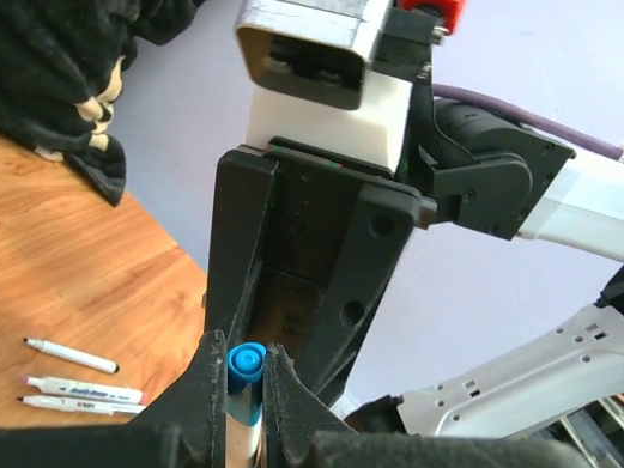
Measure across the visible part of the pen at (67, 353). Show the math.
True span ≈ 8.1 cm
Opposite edges: (25, 340), (117, 369)
Span in the image = √((117 − 25)² + (369 − 340)²) = 96 px
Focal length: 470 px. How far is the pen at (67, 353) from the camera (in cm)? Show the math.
Distance from the camera = focal length × true span / span in the image = 470 × 8.1 / 96 = 39.7 cm
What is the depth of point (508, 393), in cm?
37.6
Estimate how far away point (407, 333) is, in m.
0.72
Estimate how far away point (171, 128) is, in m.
0.68
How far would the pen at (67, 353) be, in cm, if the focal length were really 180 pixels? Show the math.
Distance from the camera = focal length × true span / span in the image = 180 × 8.1 / 96 = 15.2 cm
